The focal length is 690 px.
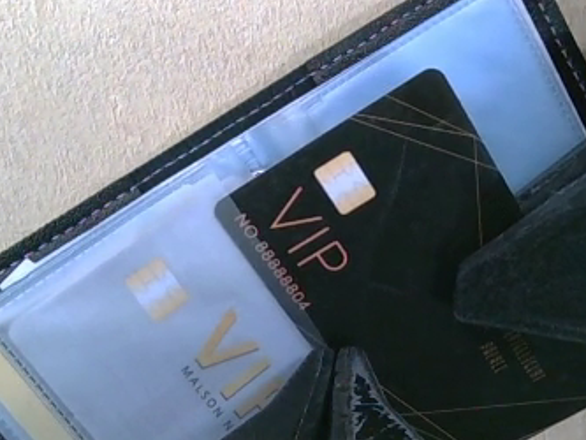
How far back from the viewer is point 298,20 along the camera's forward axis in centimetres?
14.9

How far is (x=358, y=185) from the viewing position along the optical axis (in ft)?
0.461

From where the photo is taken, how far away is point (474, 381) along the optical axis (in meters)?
0.149

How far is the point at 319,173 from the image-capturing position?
0.140m

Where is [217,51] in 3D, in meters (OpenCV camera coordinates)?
(-0.015, -0.035, 0.147)

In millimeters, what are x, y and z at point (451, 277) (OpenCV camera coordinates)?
(34, 12, 144)

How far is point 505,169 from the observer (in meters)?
0.152

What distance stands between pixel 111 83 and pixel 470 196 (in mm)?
77

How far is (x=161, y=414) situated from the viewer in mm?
143

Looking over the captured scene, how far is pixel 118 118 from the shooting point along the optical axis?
0.145m

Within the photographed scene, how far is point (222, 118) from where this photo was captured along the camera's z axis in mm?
147

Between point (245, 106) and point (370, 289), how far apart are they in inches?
1.84

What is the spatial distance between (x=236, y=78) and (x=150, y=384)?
66 mm

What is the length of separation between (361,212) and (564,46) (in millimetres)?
63

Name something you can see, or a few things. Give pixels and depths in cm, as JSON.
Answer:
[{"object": "dark credit card", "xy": [379, 252], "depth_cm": 14.3}, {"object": "pale grey-blue credit card", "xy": [152, 351], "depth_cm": 14.2}]
